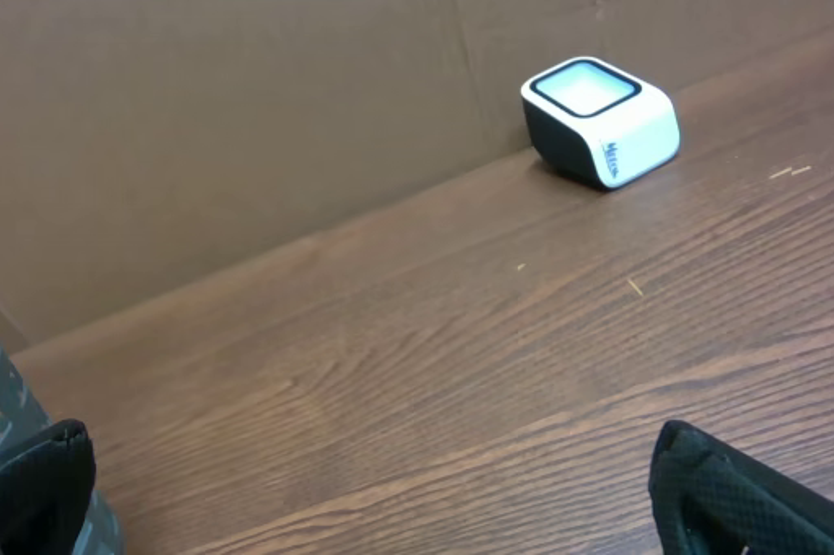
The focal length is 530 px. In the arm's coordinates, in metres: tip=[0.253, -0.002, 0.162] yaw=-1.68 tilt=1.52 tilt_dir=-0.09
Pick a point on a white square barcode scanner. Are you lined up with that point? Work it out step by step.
White square barcode scanner: at (598, 114)
Where the gripper would land, going straight down: below the picture
Error right in the picture ≈ 0.180 m
Error up in the picture ≈ 0.400 m
Picture right, in the arm's axes = (cos(yaw), sin(yaw)) = (cos(-1.68), sin(-1.68)) = (-0.109, -0.994)
Picture up, in the arm's axes = (-sin(yaw), cos(yaw)) = (0.994, -0.109)
Move = error right · picture right + error up · picture up = 0.180 · (-0.109, -0.994) + 0.400 · (0.994, -0.109) = (0.378, -0.223) m
New position = tip + move = (0.253, -0.002) + (0.378, -0.223) = (0.631, -0.225) m
Length of the move = √(0.378² + (-0.223)²) = 0.439 m
Lined up (within 0.02 m)? 0.439 ≥ 0.02, so no
